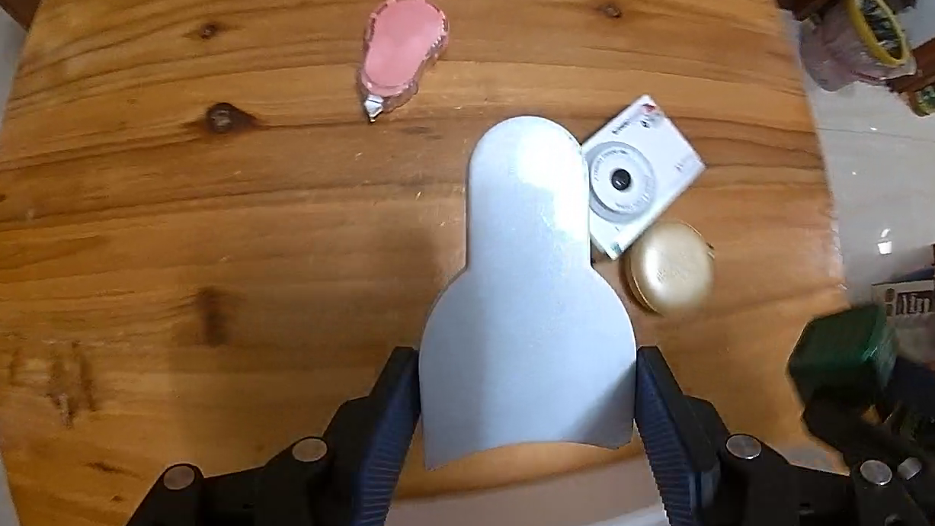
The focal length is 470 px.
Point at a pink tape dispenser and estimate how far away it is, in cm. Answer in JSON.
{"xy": [408, 32], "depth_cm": 23.4}
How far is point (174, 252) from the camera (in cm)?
20.1
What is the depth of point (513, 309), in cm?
10.7
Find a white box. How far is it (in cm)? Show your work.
Location: (642, 163)
Opposite edges: (589, 138), (662, 212)
Size in pixels = sqrt((662 - 589)^2 + (212 - 138)^2) = 104 px
True size ≈ 5.6 cm
Depth = focal length * true size / size in pixels = 470 * 5.6 / 104 = 25.3 cm
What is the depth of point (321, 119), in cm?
23.1
